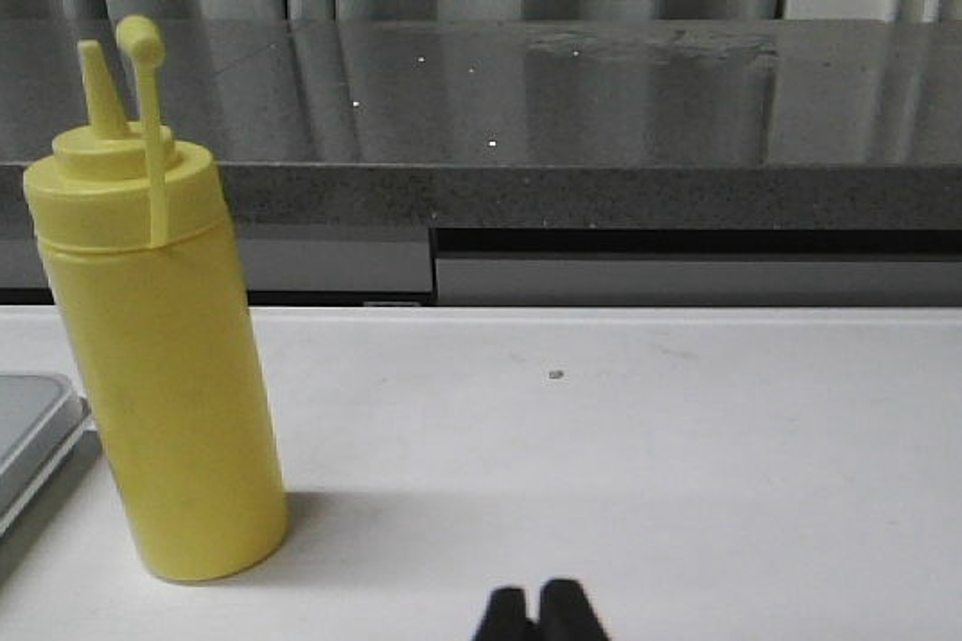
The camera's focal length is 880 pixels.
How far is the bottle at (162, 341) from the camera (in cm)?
32.0
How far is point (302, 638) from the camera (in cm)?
33.5
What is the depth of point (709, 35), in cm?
93.9
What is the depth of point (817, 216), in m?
0.54
